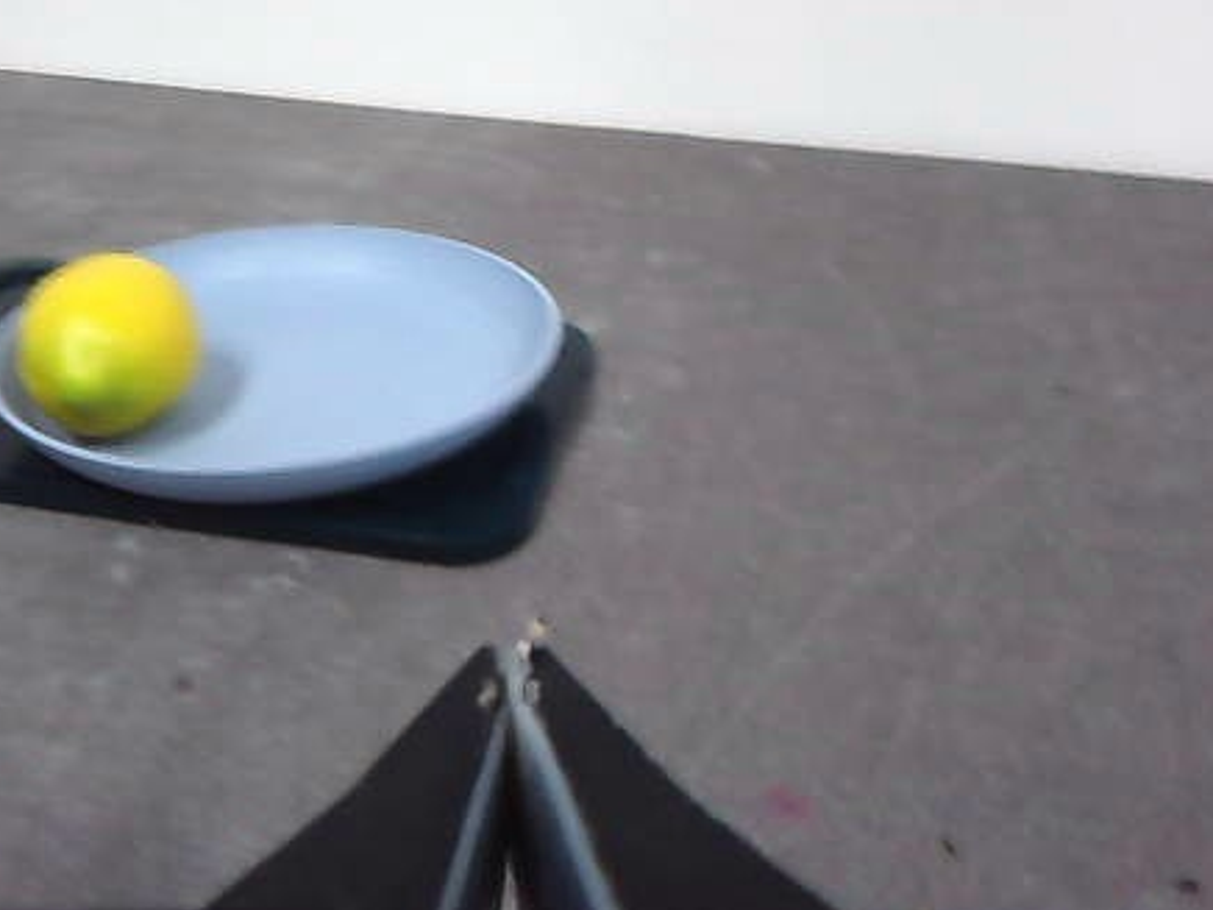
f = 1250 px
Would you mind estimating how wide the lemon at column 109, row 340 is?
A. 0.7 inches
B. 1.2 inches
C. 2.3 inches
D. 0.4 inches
C
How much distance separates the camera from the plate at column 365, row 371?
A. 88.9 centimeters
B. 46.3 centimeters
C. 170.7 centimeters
B
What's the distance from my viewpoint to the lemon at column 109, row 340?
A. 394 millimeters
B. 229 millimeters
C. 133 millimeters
A
